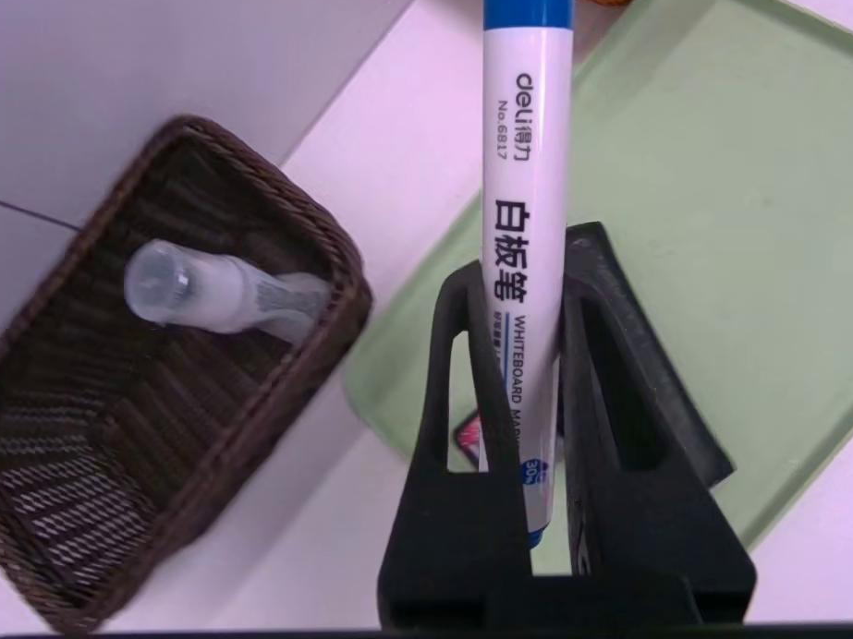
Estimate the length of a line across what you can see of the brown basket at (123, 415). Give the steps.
Actual size ~ 30.0 cm
Opposite edges: (2, 569), (294, 185)
Size in pixels = sqrt((294 - 2)**2 + (569 - 185)**2) = 482 px
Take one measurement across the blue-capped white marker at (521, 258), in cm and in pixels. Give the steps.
Actual size ~ 1.7 cm
Opposite edges: (482, 258), (563, 260)
Size in pixels = sqrt((563 - 482)**2 + (260 - 258)**2) = 81 px
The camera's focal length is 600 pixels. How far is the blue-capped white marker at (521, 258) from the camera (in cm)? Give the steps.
Distance = focal length * actual size / size in pixels = 600 * 1.7 / 81 = 12.6 cm
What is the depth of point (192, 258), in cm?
29.6
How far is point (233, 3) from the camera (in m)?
0.378
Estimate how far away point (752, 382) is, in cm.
34.5
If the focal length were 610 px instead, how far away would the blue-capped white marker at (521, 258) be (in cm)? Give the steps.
Distance = focal length * actual size / size in pixels = 610 * 1.7 / 81 = 12.8 cm
